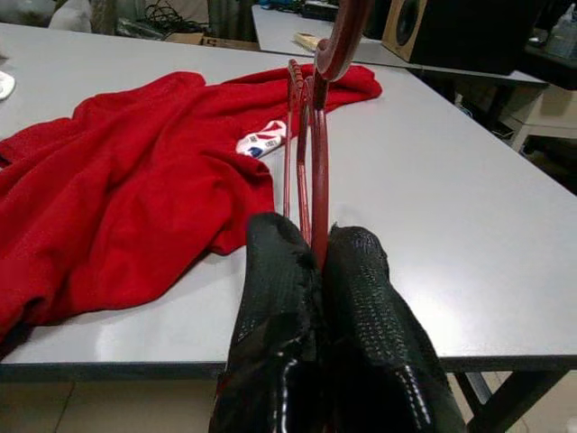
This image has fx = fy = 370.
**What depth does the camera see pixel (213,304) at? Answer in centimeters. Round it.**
It's 22 centimeters away.

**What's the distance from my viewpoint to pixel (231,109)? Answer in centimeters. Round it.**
I'd estimate 44 centimeters.

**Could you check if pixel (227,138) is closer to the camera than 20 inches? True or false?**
True.

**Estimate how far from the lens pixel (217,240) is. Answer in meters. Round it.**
I'd estimate 0.25 meters.

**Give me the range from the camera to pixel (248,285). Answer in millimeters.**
Pixel (248,285) sits about 70 millimeters away.

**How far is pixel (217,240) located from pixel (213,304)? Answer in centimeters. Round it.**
Best guess: 5 centimeters.

